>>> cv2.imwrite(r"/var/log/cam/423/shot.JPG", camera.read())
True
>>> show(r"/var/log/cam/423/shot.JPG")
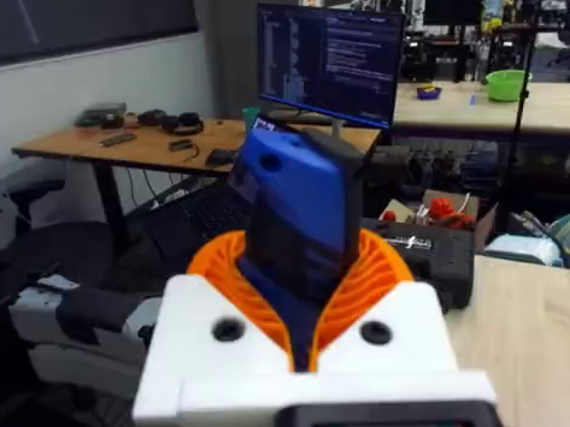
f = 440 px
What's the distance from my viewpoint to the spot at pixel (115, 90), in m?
2.61 meters
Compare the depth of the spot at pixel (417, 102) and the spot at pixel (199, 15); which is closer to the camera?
the spot at pixel (417, 102)
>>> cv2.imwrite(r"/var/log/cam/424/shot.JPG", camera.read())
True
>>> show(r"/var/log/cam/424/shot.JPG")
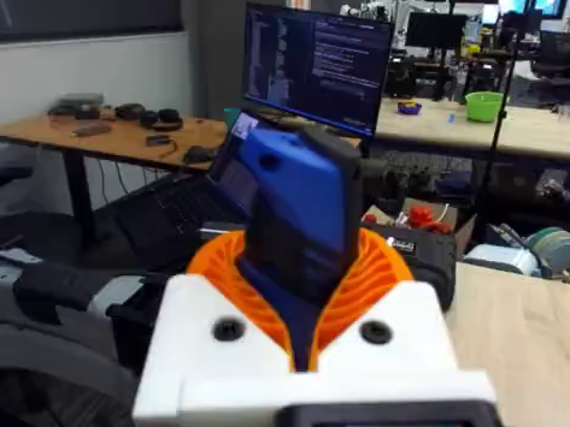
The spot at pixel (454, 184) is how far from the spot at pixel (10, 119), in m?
2.50 meters
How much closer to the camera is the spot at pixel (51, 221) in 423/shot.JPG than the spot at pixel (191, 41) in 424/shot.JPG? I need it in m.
1.02 meters
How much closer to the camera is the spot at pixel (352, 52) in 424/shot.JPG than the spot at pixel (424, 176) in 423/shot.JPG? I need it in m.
1.21 meters
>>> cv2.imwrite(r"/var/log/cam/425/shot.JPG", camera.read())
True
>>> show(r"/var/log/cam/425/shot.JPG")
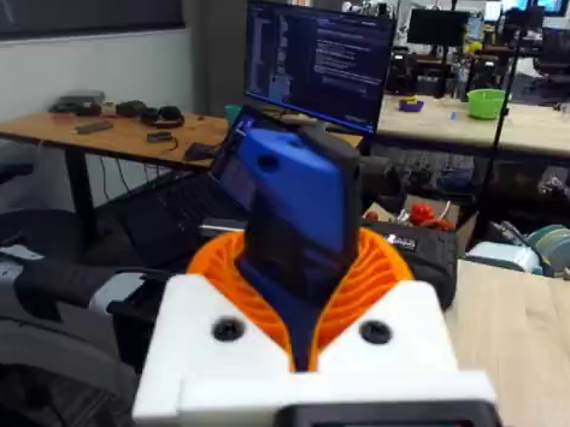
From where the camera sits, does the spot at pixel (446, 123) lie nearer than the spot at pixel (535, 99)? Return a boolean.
true
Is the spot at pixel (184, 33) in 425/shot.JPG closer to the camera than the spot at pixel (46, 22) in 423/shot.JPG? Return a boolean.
false
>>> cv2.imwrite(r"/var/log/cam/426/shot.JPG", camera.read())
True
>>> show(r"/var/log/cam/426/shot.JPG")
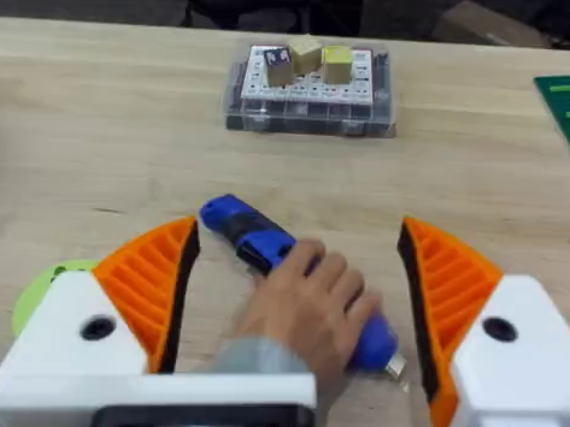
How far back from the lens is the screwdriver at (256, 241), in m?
0.37 meters
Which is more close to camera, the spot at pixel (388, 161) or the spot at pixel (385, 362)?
the spot at pixel (385, 362)
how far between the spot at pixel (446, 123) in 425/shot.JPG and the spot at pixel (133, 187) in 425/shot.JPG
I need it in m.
2.04 meters
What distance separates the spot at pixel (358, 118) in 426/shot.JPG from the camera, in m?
0.45 meters
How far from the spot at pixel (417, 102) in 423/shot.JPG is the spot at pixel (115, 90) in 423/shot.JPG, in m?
1.74 meters
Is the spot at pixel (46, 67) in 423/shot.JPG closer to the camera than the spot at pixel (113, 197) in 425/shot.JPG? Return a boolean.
true
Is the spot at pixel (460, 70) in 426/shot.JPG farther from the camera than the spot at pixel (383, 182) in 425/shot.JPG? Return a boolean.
false
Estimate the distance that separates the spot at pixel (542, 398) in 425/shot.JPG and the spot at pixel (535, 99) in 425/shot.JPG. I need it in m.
5.99 meters
